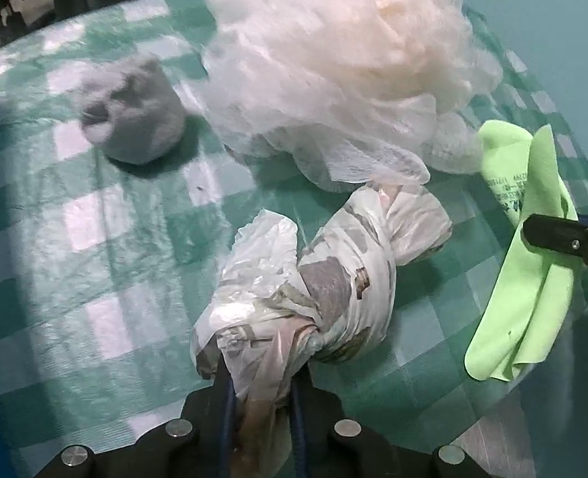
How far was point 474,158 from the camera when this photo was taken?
153 millimetres

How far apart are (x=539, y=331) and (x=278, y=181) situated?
0.18 m

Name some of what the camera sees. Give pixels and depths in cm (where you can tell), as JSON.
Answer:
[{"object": "checked table", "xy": [49, 244], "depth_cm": 14.7}, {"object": "knotted plastic bag", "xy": [318, 289], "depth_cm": 11.0}, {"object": "motion-blurred mesh sponge", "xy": [346, 42]}]

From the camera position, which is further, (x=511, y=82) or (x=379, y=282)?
(x=511, y=82)

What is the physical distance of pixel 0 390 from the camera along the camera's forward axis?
115 millimetres

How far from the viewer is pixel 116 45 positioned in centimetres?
19.9

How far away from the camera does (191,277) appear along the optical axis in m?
0.16

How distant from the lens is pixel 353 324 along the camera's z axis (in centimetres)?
11.4

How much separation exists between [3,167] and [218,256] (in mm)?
151

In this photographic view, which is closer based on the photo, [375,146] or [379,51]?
[379,51]

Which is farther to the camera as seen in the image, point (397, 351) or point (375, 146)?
point (397, 351)

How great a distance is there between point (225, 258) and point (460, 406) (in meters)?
0.16

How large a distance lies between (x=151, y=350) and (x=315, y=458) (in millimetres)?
106

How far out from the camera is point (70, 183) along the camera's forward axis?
0.16 metres

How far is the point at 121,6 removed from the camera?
21.4cm

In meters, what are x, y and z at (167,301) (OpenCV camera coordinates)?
(-0.060, 0.029, 0.154)

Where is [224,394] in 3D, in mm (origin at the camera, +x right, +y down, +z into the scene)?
(-19, 43, 88)

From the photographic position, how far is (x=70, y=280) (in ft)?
0.47
